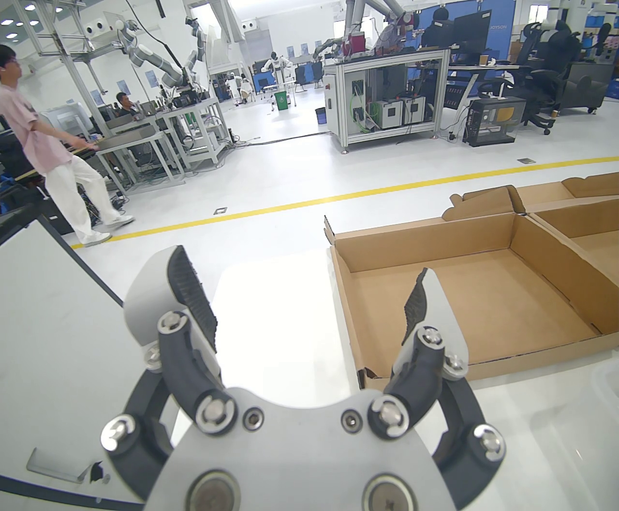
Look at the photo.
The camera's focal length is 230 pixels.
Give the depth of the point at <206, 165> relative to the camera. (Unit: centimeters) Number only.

350.6

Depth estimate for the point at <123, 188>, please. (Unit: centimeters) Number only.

311.9

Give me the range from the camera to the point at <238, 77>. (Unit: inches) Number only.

235.9

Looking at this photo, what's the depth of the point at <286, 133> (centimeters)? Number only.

414.0

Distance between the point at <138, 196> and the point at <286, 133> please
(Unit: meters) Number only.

2.639

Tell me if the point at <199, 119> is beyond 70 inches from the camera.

yes

